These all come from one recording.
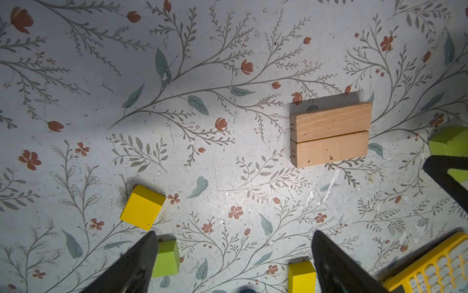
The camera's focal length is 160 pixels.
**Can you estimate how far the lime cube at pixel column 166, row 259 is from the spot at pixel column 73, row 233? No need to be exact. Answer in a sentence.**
From the spot at pixel column 73, row 233 to the lime cube at pixel column 166, row 259 it is 10 cm.

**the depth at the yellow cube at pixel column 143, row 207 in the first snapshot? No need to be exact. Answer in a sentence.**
From the look of it, the yellow cube at pixel column 143, row 207 in the first snapshot is 16 cm from the camera.

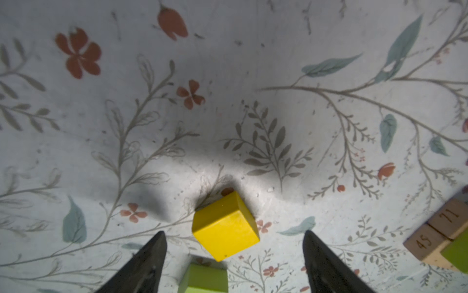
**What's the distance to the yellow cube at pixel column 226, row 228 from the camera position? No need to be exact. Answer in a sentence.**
The z-distance from the camera to the yellow cube at pixel column 226, row 228 is 9 cm.

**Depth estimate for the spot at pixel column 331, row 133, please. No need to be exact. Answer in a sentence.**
The photo places the spot at pixel column 331, row 133 at a depth of 9 cm.

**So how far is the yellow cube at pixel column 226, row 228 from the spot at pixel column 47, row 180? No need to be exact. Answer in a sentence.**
The Euclidean distance from the yellow cube at pixel column 226, row 228 to the spot at pixel column 47, row 180 measures 10 cm.

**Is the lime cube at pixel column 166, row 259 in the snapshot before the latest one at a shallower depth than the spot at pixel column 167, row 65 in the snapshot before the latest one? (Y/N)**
N

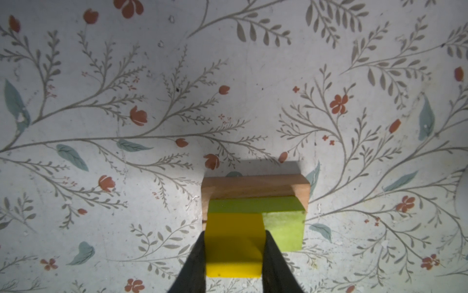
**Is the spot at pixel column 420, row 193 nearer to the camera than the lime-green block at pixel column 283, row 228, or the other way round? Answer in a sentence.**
In the comparison between the lime-green block at pixel column 283, row 228 and the spot at pixel column 420, row 193, the closer to the camera is the lime-green block at pixel column 283, row 228.

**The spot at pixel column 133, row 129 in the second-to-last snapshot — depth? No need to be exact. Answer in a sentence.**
The spot at pixel column 133, row 129 in the second-to-last snapshot has a depth from the camera of 8 cm.

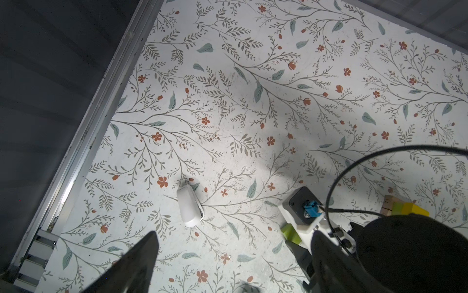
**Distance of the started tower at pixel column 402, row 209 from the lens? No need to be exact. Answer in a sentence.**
The started tower at pixel column 402, row 209 lies at roughly 29 cm from the camera.

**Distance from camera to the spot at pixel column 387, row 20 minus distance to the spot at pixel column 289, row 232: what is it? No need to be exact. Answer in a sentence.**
Behind the spot at pixel column 289, row 232, at a greater camera distance, sits the spot at pixel column 387, row 20, by 9 cm.

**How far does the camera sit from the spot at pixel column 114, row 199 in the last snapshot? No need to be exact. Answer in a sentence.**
The spot at pixel column 114, row 199 in the last snapshot lies at roughly 28 cm from the camera.

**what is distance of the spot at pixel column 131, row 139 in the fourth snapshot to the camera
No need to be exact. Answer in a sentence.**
Looking through the camera, the spot at pixel column 131, row 139 in the fourth snapshot is about 29 cm away.

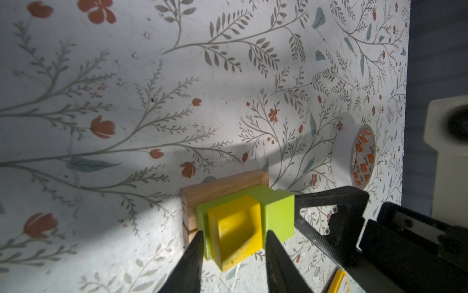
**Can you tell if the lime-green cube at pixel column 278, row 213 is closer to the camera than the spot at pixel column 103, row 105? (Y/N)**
N

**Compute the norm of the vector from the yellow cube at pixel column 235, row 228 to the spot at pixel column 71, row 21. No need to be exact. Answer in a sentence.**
The Euclidean distance from the yellow cube at pixel column 235, row 228 to the spot at pixel column 71, row 21 measures 13 cm.

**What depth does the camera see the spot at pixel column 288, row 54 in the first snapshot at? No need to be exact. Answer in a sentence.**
The spot at pixel column 288, row 54 in the first snapshot sits 15 cm from the camera.

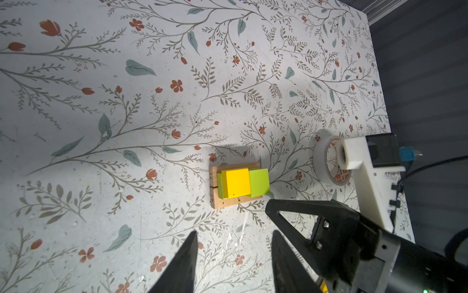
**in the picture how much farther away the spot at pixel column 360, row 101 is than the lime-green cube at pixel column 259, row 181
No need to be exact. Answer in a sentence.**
From the camera, the spot at pixel column 360, row 101 is more distant than the lime-green cube at pixel column 259, row 181 by 23 cm.

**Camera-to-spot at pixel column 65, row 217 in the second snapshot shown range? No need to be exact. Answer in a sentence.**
Along the camera's viewing axis, the spot at pixel column 65, row 217 in the second snapshot shown is 10 cm out.

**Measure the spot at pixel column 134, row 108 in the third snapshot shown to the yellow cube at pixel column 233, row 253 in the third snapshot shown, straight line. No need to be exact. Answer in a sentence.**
distance from the spot at pixel column 134, row 108 in the third snapshot shown to the yellow cube at pixel column 233, row 253 in the third snapshot shown is roughly 10 cm

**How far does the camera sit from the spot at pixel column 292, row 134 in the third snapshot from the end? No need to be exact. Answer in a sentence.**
The spot at pixel column 292, row 134 in the third snapshot from the end appears at a camera distance of 32 cm.

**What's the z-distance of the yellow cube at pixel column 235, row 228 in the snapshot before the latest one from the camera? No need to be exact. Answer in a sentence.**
The estimated depth of the yellow cube at pixel column 235, row 228 in the snapshot before the latest one from the camera is 9 cm.

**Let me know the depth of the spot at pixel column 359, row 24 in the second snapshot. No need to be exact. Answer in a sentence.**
The spot at pixel column 359, row 24 in the second snapshot appears at a camera distance of 7 cm.

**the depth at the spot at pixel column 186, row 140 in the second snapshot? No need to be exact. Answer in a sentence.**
The spot at pixel column 186, row 140 in the second snapshot is at a depth of 9 cm.

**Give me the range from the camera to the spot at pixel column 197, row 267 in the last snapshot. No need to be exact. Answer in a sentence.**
In camera coordinates, the spot at pixel column 197, row 267 in the last snapshot has a depth of 20 cm.

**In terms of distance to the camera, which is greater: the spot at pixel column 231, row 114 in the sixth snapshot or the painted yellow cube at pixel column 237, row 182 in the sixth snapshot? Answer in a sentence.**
Looking at the spot at pixel column 231, row 114 in the sixth snapshot and the painted yellow cube at pixel column 237, row 182 in the sixth snapshot, the one further back is the spot at pixel column 231, row 114 in the sixth snapshot.

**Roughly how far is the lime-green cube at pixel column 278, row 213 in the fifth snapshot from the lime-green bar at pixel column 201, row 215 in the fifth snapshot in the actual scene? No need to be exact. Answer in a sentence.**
The real-world distance between the lime-green cube at pixel column 278, row 213 in the fifth snapshot and the lime-green bar at pixel column 201, row 215 in the fifth snapshot is approximately 5 cm.

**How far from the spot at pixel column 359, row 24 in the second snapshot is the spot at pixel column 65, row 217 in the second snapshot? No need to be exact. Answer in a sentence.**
The spot at pixel column 359, row 24 in the second snapshot lies at a distance from the spot at pixel column 65, row 217 in the second snapshot of about 18 cm.

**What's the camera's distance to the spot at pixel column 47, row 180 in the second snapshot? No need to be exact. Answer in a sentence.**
The camera's distance to the spot at pixel column 47, row 180 in the second snapshot comes out to 9 cm.

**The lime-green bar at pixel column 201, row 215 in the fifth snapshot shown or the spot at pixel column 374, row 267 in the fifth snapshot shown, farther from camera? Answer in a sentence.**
Of the lime-green bar at pixel column 201, row 215 in the fifth snapshot shown and the spot at pixel column 374, row 267 in the fifth snapshot shown, the one farther from the camera is the spot at pixel column 374, row 267 in the fifth snapshot shown.

